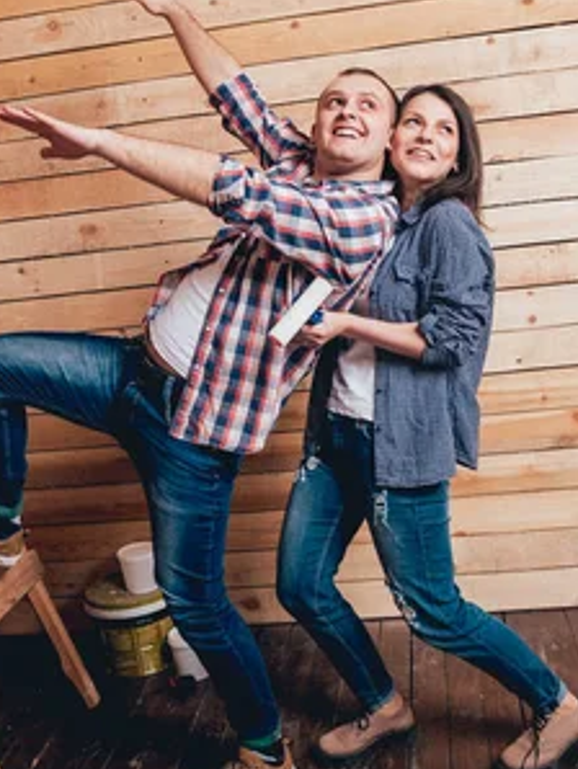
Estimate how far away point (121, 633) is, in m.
3.021
